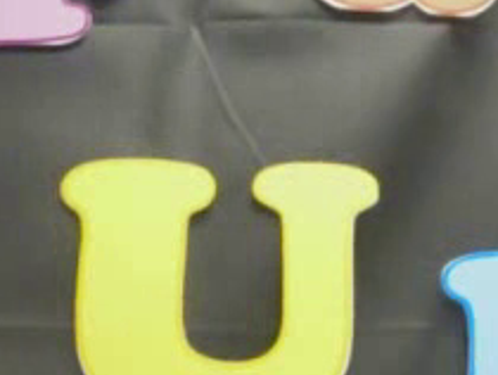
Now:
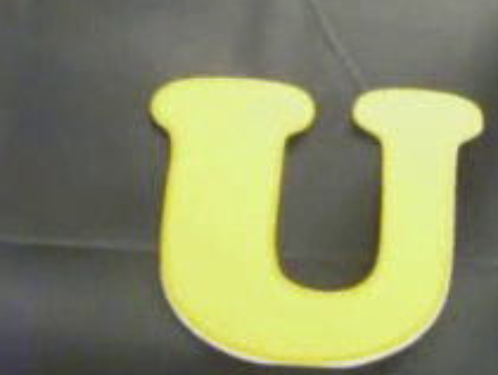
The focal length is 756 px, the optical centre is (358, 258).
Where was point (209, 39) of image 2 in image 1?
[115, 118]
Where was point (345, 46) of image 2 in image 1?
[244, 121]
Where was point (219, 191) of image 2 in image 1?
[127, 269]
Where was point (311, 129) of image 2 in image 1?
[213, 206]
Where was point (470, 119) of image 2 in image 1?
[367, 189]
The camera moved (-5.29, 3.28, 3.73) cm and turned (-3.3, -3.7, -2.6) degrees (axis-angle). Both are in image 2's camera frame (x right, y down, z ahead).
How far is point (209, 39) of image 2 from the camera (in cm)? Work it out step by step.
Same point in image 1: (115, 118)
Lens distortion: too large to triangulate
Estimated depth ≈ 79.9 cm
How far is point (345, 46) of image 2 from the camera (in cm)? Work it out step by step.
Same point in image 1: (244, 121)
Lens distortion: too large to triangulate
Estimated depth ≈ 82.4 cm
